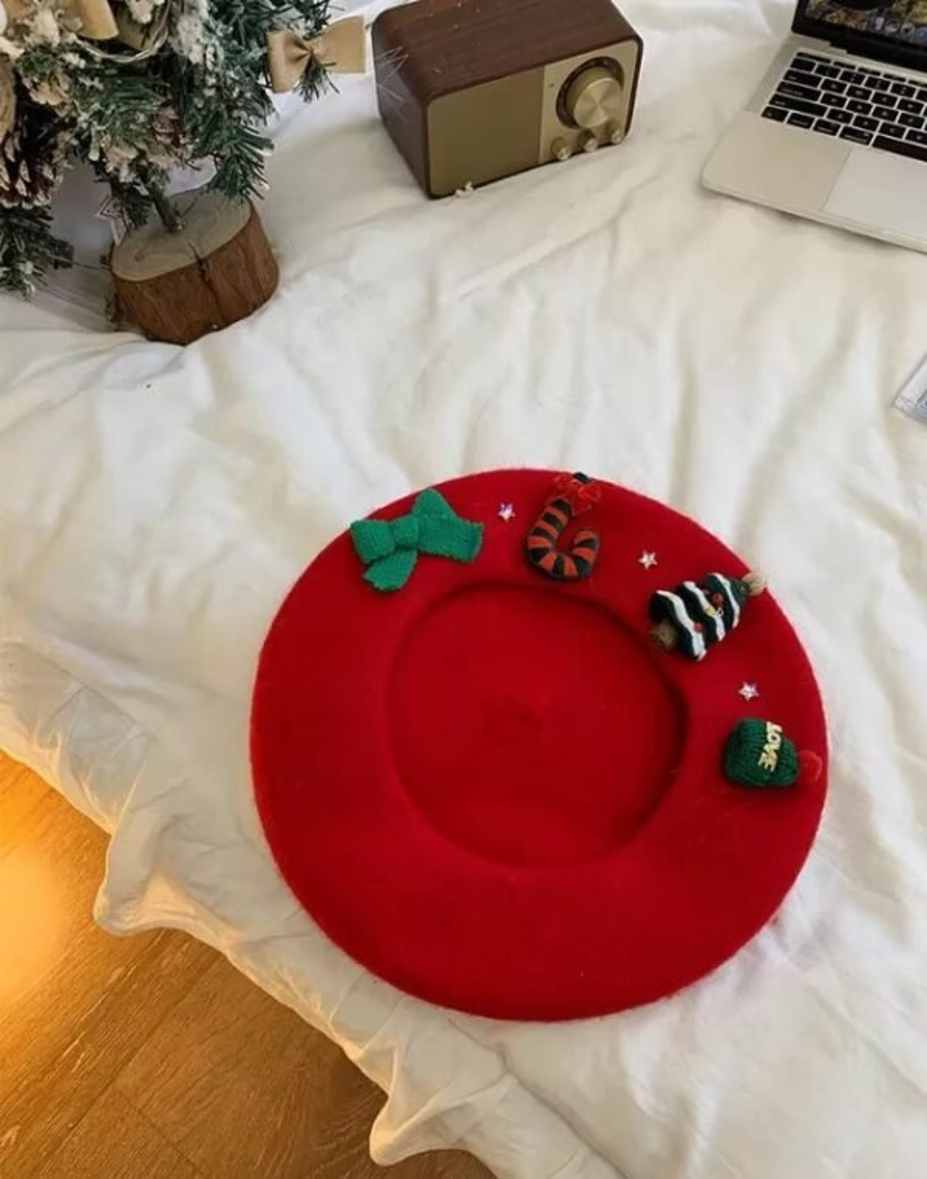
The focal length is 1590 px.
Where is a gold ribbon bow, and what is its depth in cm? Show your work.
Location: (319, 50)
Edge pixels: (268, 65), (365, 39)
Size in the image = √((365 - 268)² + (65 - 39)²) = 100 px
True size ≈ 6.7 cm
Depth = focal length · true size / size in the image = 1590 · 6.7 / 100 = 106.5 cm
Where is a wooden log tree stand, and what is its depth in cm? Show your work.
Location: (195, 269)
Edge pixels: (121, 303), (266, 237)
Size in the image = √((266 - 121)² + (303 - 237)²) = 159 px
True size ≈ 11.6 cm
Depth = focal length · true size / size in the image = 1590 · 11.6 / 159 = 116.0 cm
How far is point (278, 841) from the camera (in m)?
0.96
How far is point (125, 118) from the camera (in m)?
0.99
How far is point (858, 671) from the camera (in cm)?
103.2
